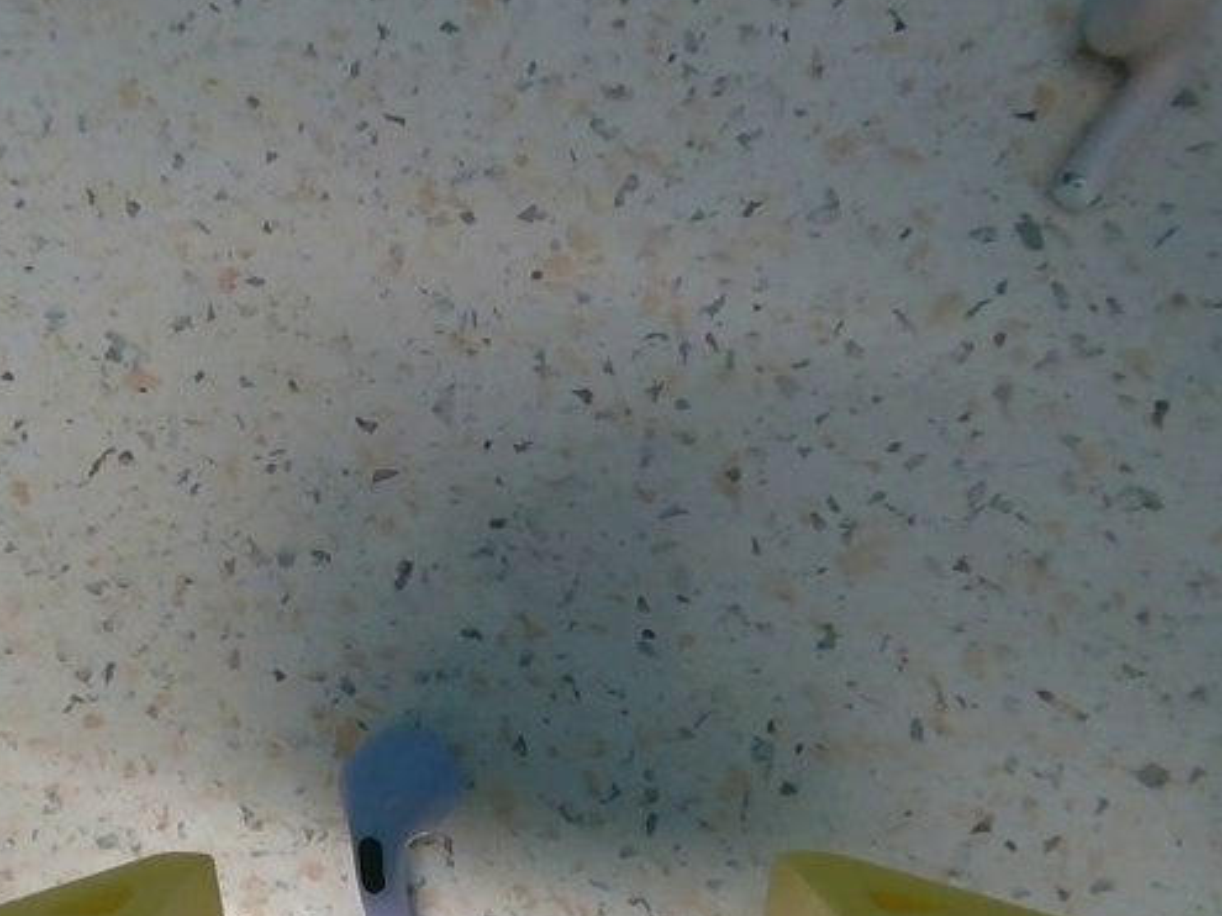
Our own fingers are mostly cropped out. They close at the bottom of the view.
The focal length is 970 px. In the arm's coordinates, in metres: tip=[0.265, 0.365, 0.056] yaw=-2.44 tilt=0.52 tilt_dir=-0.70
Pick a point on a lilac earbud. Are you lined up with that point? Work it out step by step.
Lilac earbud: at (406, 781)
Spot straight below the gripper: (519, 807)
Error right in the picture ≈ -0.014 m
Error up in the picture ≈ 0.005 m
Picture right, in the arm's axes = (cos(yaw), sin(yaw)) = (cos(-2.44), sin(-2.44)) = (-0.764, -0.645)
Picture up, in the arm's axes = (-sin(yaw), cos(yaw)) = (0.645, -0.764)
Move = error right × picture right + error up × picture up = -0.014 × (-0.764, -0.645) + 0.005 × (0.645, -0.764) = (0.014, 0.005) m
Target = tip + move = (0.265, 0.365) + (0.014, 0.005) = (0.279, 0.370) m
Distance to move = √(0.014² + 0.005²) = 0.015 m
Lined up (within 0.02 m)? 0.015 < 0.02, so yes
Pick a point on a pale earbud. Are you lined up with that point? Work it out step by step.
Pale earbud: at (1146, 20)
Spot straight below the gripper: (519, 807)
Error right in the picture ≈ 0.080 m
Error up in the picture ≈ 0.100 m
Picture right, in the arm's axes = (cos(yaw), sin(yaw)) = (cos(-2.44), sin(-2.44)) = (-0.764, -0.645)
Picture up, in the arm's axes = (-sin(yaw), cos(yaw)) = (0.645, -0.764)
Move = error right × picture right + error up × picture up = 0.080 × (-0.764, -0.645) + 0.100 × (0.645, -0.764) = (0.003, -0.128) m
Target = tip + move = (0.265, 0.365) + (0.003, -0.128) = (0.268, 0.237) m
Distance to move = √(0.003² + (-0.128)²) = 0.128 m
Lined up (within 0.02 m)? 0.128 ≥ 0.02, so no
